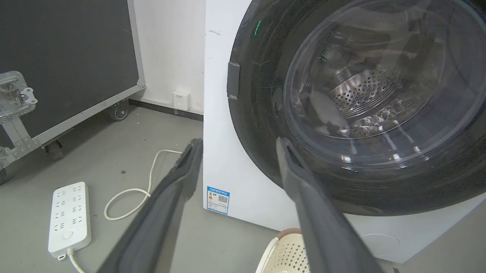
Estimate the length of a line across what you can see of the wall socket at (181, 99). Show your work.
Actual size ≈ 11.6 cm
Edge pixels: (181, 89), (182, 110)
Size in the image = sqrt((182 - 181)^2 + (110 - 89)^2) = 21 px
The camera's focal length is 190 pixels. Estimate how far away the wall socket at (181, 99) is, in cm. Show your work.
Distance = focal length * actual size / size in the image = 190 * 11.6 / 21 = 105.0 cm
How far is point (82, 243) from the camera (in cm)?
48.4
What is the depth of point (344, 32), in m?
0.286
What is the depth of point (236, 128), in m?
0.370
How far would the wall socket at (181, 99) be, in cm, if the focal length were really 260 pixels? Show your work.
Distance = focal length * actual size / size in the image = 260 * 11.6 / 21 = 143.6 cm
